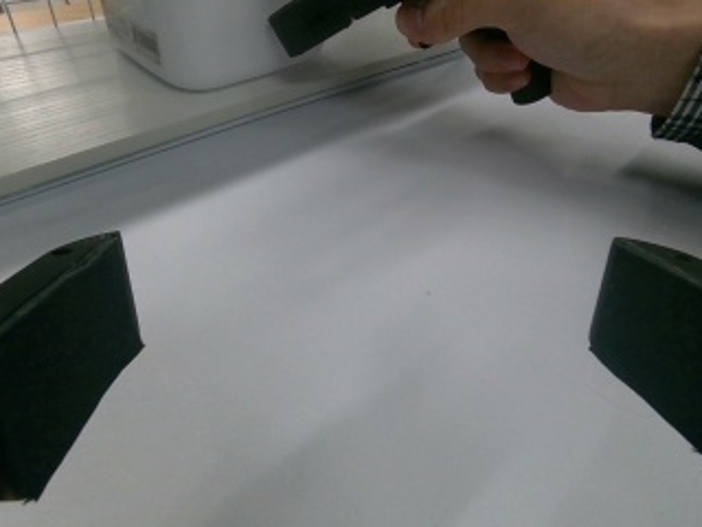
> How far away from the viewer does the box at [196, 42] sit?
about 24.9cm
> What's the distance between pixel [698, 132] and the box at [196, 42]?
about 25.6cm
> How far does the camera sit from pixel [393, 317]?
about 19.1cm
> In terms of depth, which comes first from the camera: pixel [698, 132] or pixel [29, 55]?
pixel [698, 132]
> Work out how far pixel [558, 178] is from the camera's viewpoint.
about 27.5cm
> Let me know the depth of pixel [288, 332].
about 17.9cm
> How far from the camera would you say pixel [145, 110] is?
about 25.2cm
